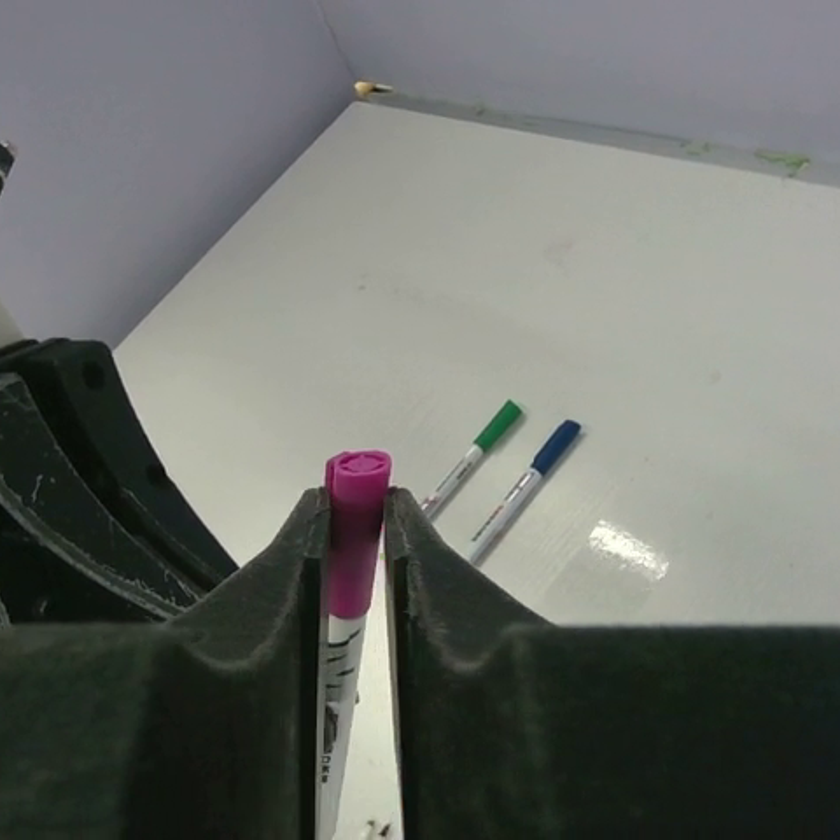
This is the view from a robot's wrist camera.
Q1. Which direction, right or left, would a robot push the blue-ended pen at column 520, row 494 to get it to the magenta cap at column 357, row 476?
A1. left

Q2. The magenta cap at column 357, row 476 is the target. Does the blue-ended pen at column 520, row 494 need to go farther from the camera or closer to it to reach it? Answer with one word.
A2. closer

